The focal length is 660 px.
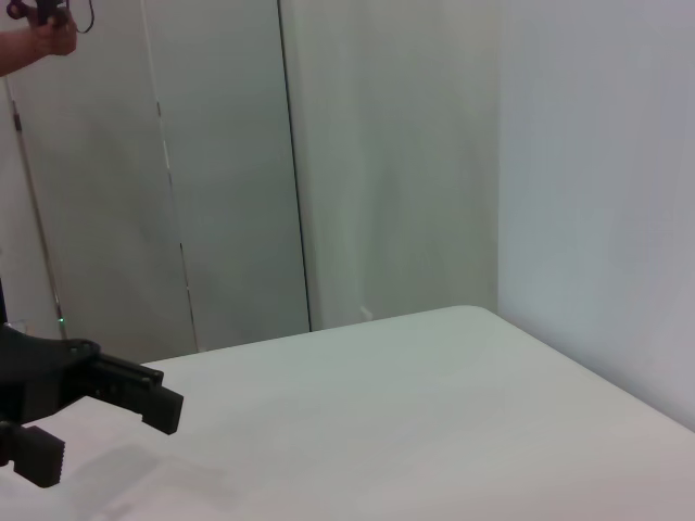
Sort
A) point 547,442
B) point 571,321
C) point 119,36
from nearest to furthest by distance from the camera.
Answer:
1. point 547,442
2. point 571,321
3. point 119,36

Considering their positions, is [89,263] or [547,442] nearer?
[547,442]

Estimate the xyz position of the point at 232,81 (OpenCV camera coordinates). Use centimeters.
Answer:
(-32.0, -47.5, 173.6)

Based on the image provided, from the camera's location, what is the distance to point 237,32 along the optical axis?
1694 millimetres

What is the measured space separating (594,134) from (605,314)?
0.561ft

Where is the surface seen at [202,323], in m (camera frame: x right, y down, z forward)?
(-0.463, 0.188, 2.006)

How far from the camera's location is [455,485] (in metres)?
0.470

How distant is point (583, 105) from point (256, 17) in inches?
49.78

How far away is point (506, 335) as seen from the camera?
0.730 metres

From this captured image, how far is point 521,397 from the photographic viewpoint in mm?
593

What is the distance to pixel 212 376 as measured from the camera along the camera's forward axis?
655 mm

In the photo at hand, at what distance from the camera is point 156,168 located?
181.6 centimetres

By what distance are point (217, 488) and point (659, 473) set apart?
0.318 metres

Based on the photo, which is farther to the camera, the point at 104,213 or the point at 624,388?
the point at 104,213

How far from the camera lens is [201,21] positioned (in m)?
1.679

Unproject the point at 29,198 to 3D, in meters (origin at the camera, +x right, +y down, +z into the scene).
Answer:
(-0.893, -0.177, 1.826)

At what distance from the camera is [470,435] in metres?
0.532

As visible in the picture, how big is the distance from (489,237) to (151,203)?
1.256 meters

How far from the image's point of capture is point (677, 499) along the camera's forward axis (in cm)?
45.0

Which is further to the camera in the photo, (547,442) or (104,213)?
(104,213)

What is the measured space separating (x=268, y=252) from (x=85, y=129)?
1.938ft

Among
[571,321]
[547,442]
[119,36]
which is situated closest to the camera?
[547,442]

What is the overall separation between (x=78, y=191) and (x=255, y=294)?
0.569 meters
